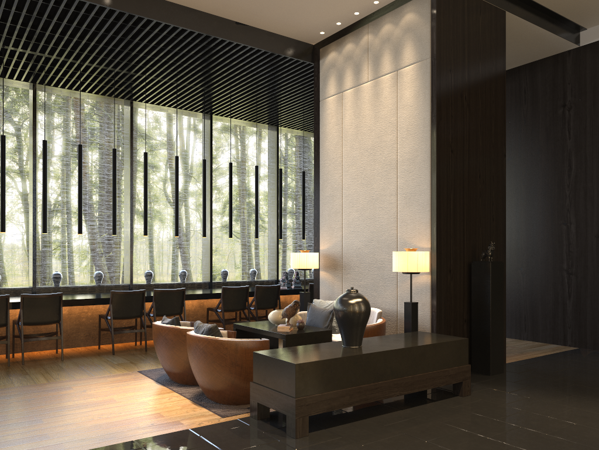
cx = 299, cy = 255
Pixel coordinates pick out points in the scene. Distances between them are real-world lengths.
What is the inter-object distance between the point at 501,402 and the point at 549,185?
4.26 m

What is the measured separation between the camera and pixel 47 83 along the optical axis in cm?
808

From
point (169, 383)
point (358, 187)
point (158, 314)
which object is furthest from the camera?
point (158, 314)

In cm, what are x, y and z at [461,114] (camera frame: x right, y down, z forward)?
(178, -154, 567)

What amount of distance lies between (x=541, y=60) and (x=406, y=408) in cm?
595

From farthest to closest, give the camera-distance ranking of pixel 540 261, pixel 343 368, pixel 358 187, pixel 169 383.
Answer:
pixel 540 261, pixel 358 187, pixel 169 383, pixel 343 368

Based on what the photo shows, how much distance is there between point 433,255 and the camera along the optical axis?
5.47 meters

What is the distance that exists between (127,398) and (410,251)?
3072 millimetres

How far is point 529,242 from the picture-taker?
7.80m

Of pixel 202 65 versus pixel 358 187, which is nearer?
pixel 358 187

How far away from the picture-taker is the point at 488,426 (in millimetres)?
3850

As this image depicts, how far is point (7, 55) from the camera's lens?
686 centimetres

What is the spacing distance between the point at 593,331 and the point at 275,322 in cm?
452

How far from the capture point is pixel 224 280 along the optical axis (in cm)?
1006

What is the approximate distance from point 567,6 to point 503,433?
5.52 meters

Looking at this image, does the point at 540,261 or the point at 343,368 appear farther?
the point at 540,261

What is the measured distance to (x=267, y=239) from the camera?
1054cm

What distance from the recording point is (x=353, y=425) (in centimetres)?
388

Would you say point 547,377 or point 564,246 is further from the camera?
point 564,246

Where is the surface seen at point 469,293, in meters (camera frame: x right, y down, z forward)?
(1.88, 0.42, 5.74)

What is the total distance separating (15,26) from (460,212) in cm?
560

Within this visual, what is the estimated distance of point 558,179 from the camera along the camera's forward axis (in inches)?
293

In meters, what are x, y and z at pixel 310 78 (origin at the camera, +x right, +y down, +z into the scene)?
(0.17, -2.65, 7.77)
